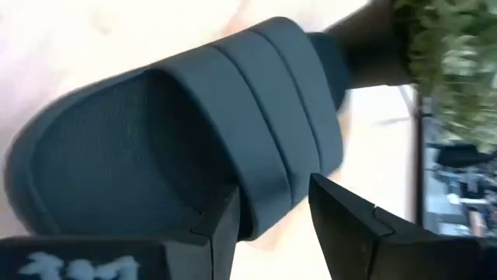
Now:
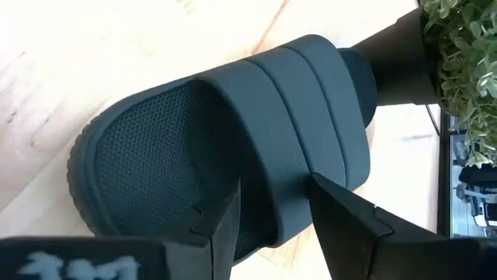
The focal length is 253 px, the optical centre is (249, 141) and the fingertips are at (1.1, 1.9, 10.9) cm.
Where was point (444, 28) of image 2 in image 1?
[413, 8]
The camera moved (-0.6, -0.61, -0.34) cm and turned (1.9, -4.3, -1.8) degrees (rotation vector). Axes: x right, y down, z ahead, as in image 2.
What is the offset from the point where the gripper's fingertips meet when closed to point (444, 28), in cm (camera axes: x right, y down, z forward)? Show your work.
Match in image 1: (413, 8)
Lens distortion: small
With the camera's turn undone = (413, 8) rotated by (-1.9, 4.3, 1.8) degrees = (442, 17)
Parallax in y = 17 - 28 = -11 px
Pixels from centre = 17 - 141 = -124 px
Depth = (focal length * move down - pixels from centre * move ahead) / parallax = (253 * (-0.61) - (-124) * (-0.34)) / (-11) = (-154.33 - 42.16) / (-11) = -196.49 / (-11) = 17.9 cm
Right of the camera ≈ 14.0 cm
Down from the camera ≈ -8.0 cm
Offset = (right, down, depth) - fingertips = (14.0, -8.0, 17.9) - (1.1, 1.9, 10.9) = (12.9, -9.9, 7.0) cm
Between the fingers? no
